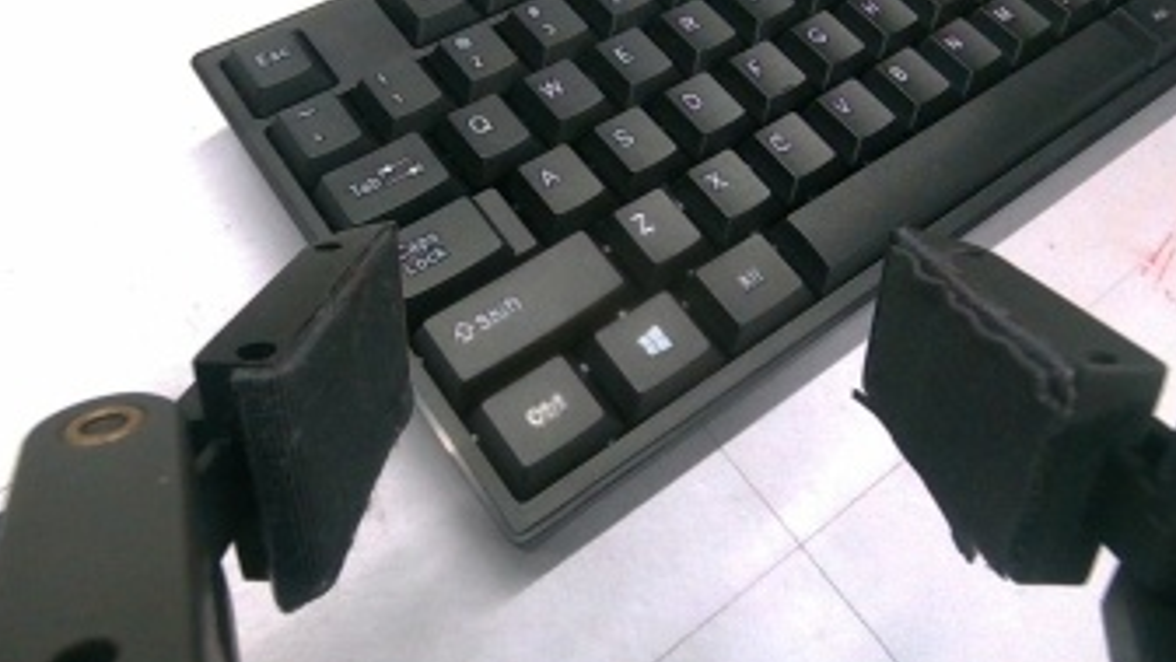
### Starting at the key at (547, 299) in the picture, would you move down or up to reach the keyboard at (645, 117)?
up

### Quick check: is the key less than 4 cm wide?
yes

